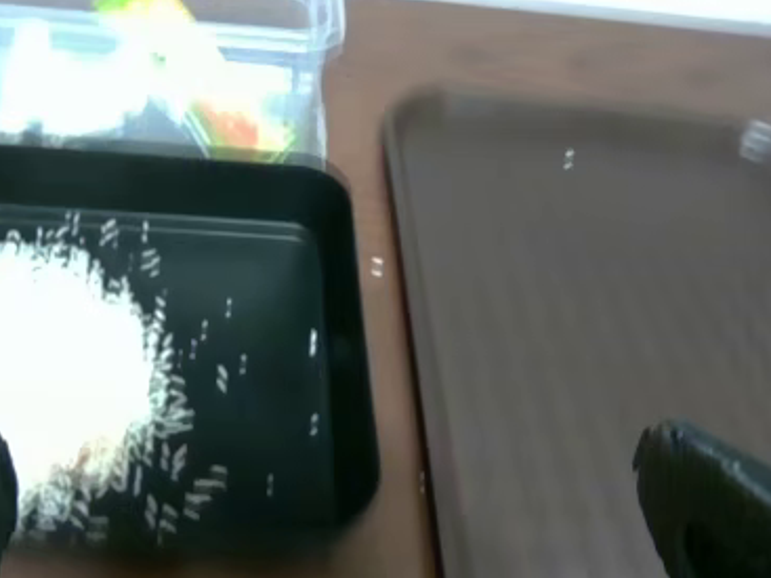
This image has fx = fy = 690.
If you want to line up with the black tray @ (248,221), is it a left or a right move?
left
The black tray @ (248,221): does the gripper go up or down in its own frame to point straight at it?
down
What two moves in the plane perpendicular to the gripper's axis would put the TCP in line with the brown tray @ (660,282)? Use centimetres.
right 18.4 centimetres / down 12.0 centimetres
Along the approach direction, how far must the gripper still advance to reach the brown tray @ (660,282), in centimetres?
24.8 centimetres
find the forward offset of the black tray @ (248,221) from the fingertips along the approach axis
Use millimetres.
252 millimetres
